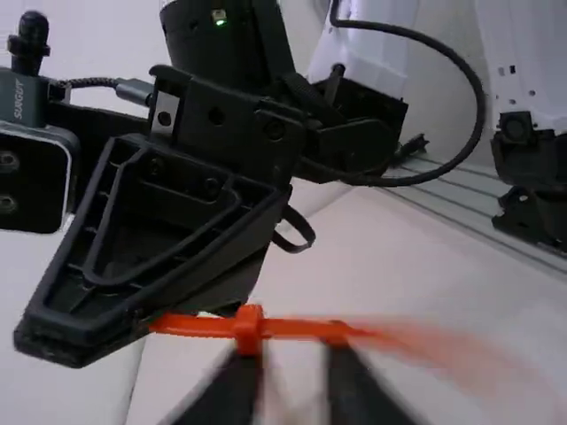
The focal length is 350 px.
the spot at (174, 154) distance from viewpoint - 0.124 m
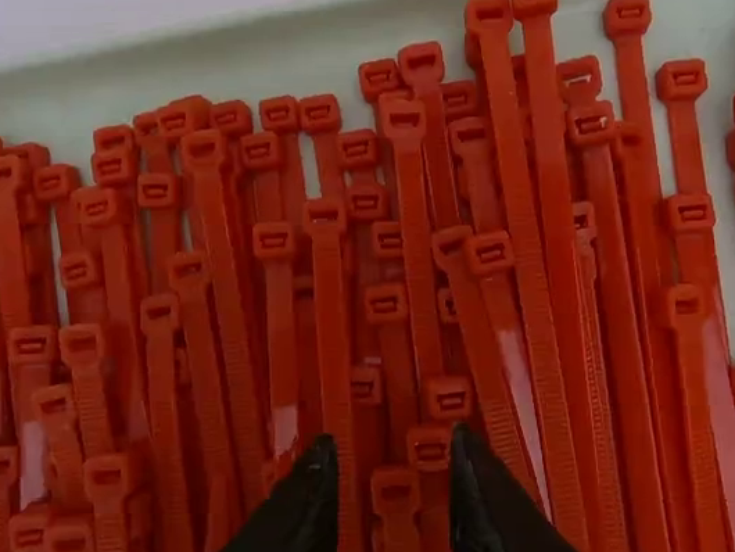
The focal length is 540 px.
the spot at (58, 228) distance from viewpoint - 0.134 m
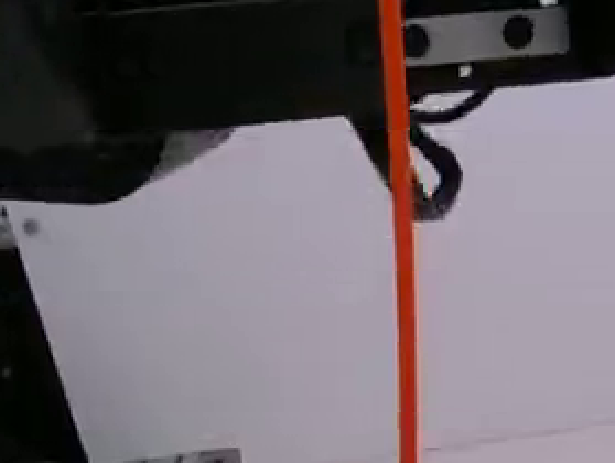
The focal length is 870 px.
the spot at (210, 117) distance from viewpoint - 0.155 m
